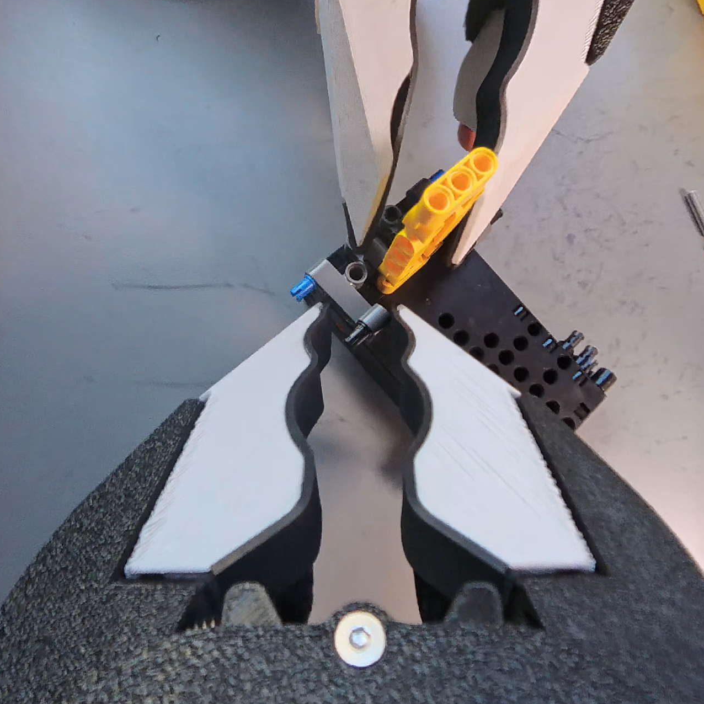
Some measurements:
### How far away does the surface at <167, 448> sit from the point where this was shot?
~8.3 centimetres.

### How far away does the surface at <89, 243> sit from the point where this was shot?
~17.0 centimetres.

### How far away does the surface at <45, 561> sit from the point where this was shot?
~6.6 centimetres.

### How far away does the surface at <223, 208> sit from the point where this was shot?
~18.0 centimetres.

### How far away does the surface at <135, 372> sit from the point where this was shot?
~16.2 centimetres.

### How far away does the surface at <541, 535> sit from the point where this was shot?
~6.7 centimetres.

